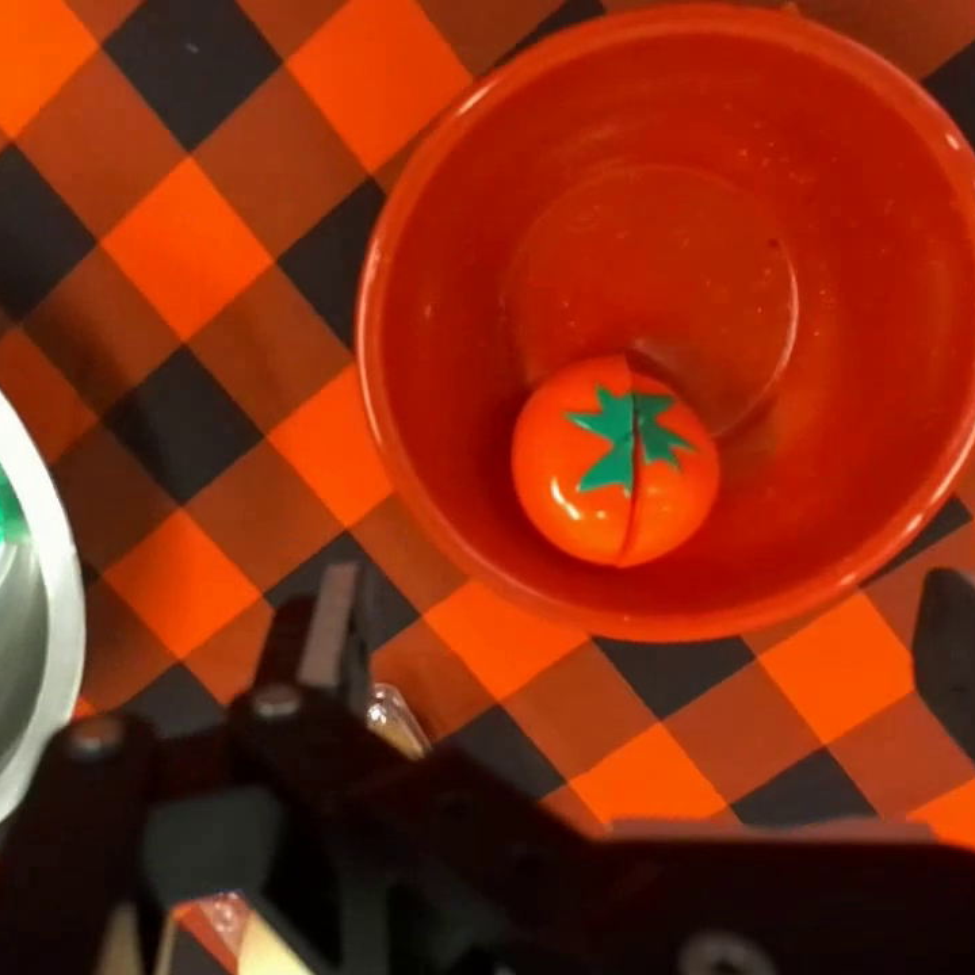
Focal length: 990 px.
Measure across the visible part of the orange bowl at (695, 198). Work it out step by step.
Real size ≈ 16.3 cm
Edges: (402, 173), (959, 466)
Size in pixels = sqrt((959 - 402)^2 + (466 - 173)^2) = 629 px
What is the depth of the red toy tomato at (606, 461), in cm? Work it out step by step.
Real size ≈ 5.9 cm
Edges: (536, 391), (684, 540)
Size in pixels = sqrt((684 - 536)^2 + (540 - 391)^2) = 210 px
Depth = focal length * real size / size in pixels = 990 * 5.9 / 210 = 27.8 cm
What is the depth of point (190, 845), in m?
0.11
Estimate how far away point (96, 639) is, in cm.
35.8
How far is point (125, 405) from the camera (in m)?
0.33
